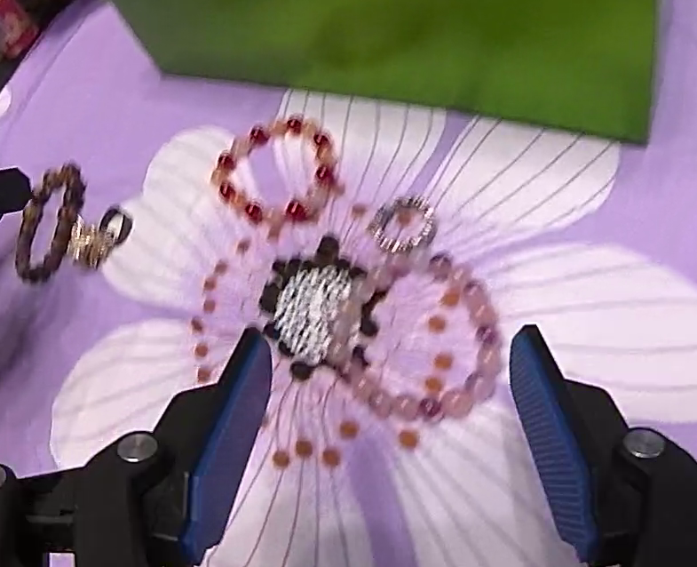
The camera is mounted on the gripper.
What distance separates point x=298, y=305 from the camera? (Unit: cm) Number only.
19.2
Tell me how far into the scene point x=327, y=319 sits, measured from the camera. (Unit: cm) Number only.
18.6
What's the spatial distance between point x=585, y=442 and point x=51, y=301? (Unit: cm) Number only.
24.4
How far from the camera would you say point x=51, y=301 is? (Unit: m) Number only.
0.241
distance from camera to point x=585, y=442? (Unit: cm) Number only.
8.1
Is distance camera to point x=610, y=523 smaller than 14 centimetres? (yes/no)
yes
